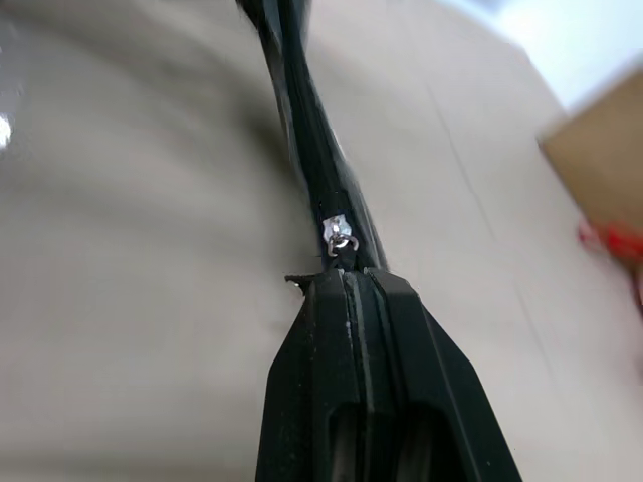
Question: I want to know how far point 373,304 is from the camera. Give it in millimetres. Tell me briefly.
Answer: Roughly 74 mm.

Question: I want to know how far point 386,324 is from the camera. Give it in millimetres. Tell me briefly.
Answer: Roughly 69 mm.

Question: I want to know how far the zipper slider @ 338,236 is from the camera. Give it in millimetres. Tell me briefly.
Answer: Roughly 113 mm.

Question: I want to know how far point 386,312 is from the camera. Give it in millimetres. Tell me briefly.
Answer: Roughly 71 mm.

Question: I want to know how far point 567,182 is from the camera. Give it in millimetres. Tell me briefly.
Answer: Roughly 507 mm.

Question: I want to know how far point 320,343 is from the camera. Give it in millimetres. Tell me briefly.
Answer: Roughly 64 mm.

